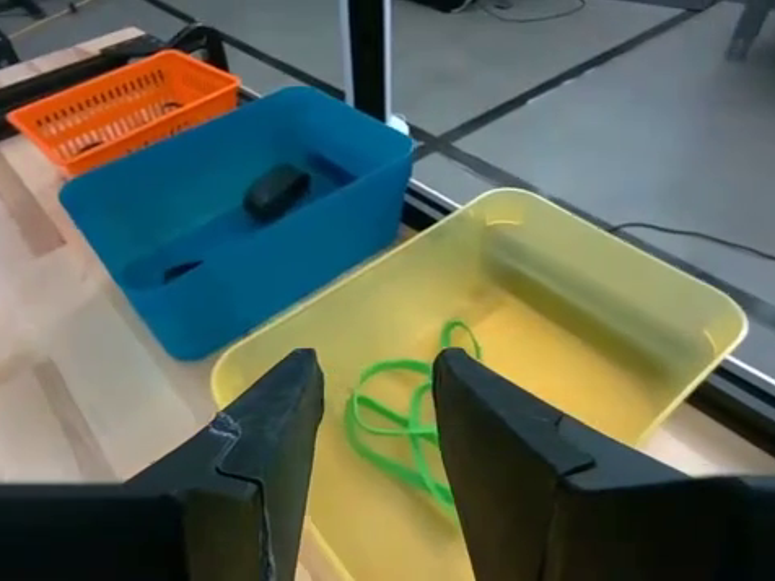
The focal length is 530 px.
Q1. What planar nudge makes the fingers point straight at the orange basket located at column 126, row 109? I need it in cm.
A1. 19.4 to the left / 3.5 up

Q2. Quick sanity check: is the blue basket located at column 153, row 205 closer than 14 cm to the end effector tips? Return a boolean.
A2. False

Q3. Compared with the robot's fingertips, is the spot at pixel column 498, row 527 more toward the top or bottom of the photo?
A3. Bottom

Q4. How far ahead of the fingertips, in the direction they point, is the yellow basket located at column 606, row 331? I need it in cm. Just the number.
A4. 14.3

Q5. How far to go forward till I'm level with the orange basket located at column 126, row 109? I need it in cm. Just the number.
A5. 39.0

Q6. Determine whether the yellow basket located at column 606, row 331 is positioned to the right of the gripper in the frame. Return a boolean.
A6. True

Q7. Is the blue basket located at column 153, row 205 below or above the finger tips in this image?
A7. Above

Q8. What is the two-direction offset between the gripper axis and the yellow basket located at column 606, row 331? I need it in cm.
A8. 12.6 to the right / 6.0 down

